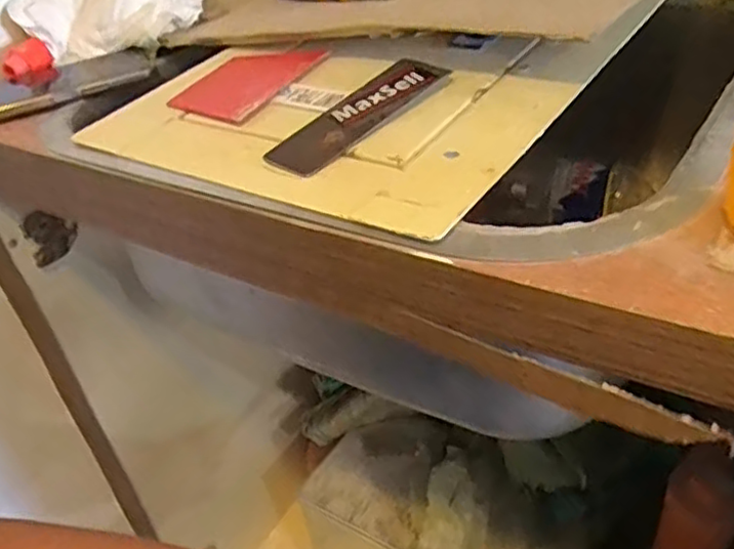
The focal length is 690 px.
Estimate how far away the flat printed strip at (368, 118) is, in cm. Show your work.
Edges: (282, 169), (432, 65)
True size ≈ 11.4 cm
Size in the image = sqrt((432 - 282)^2 + (169 - 65)^2) = 183 px
Distance = focal length * true size / size in the image = 690 * 11.4 / 183 = 43.0 cm
